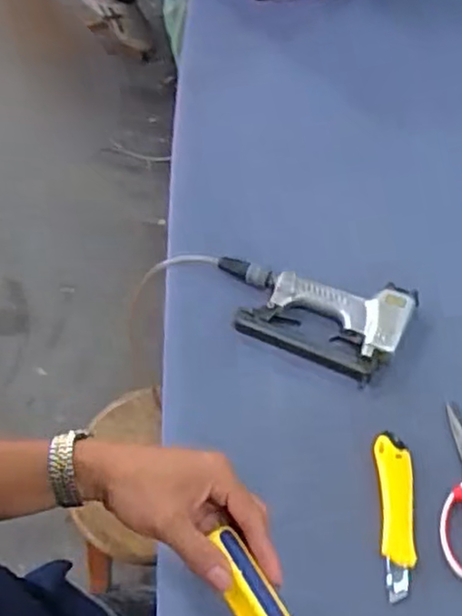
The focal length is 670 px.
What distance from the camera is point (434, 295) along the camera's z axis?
1306 mm

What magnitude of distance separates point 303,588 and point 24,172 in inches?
72.64

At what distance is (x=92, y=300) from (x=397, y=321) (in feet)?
3.97

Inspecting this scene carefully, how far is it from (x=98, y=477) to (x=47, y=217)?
68.85 inches

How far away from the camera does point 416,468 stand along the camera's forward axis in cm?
74.7

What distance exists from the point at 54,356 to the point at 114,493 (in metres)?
1.32

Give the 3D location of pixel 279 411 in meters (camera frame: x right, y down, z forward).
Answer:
(0.059, 0.126, 0.828)

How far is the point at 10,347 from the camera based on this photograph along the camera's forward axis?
1736 mm

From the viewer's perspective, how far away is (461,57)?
1.22 m

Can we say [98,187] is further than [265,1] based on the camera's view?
Yes

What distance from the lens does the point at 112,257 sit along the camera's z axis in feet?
6.55

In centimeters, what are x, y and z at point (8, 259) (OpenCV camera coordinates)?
(-64.7, -14.4, 197.6)

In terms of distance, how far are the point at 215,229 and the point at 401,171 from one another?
0.41 metres

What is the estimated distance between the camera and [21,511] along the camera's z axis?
49.5 cm

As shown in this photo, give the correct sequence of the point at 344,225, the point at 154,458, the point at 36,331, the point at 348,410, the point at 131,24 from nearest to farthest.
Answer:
1. the point at 154,458
2. the point at 348,410
3. the point at 344,225
4. the point at 36,331
5. the point at 131,24

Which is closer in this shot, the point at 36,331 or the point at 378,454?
the point at 378,454

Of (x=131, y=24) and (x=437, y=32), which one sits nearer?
(x=437, y=32)

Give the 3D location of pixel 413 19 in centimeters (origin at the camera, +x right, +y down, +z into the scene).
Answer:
(35.2, -55.6, 126.3)

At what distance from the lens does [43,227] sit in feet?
6.87

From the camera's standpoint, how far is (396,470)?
2.404 ft

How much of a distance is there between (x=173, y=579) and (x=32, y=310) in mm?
1297

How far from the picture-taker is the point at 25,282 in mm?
1924

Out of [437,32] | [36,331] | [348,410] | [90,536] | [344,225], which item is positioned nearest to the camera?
[348,410]
